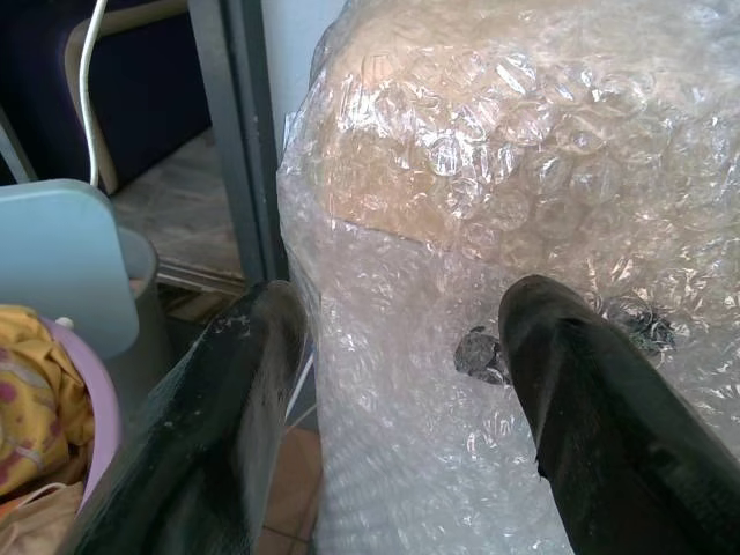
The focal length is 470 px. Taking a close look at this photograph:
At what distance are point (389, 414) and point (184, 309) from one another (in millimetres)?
944

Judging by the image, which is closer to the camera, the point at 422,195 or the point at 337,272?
the point at 422,195

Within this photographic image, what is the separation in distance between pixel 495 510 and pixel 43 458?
0.277 metres

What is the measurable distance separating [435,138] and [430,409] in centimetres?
8.6

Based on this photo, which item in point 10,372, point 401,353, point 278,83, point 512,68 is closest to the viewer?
point 512,68

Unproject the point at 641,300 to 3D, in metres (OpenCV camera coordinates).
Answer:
(0.063, 0.006, 0.110)

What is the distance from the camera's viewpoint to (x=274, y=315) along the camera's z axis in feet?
0.279

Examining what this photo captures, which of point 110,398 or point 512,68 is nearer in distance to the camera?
point 512,68

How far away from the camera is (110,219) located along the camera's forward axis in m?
0.434

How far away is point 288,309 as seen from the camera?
0.320 feet

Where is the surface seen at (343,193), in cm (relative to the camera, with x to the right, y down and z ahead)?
(-0.8, -2.2, 12.9)

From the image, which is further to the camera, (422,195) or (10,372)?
(10,372)

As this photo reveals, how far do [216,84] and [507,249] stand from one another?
0.687m

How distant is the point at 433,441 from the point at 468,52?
118 mm

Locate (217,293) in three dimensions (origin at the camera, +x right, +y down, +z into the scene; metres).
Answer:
(-0.347, 0.042, 1.034)

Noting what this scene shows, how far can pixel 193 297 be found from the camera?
40.45 inches

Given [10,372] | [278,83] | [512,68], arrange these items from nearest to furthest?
[512,68], [10,372], [278,83]

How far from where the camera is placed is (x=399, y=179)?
118mm

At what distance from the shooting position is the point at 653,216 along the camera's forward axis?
104mm

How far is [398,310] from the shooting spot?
0.139 metres

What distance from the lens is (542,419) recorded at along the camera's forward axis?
0.268 ft

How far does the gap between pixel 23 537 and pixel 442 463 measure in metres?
0.229

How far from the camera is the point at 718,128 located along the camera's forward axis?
0.096 m
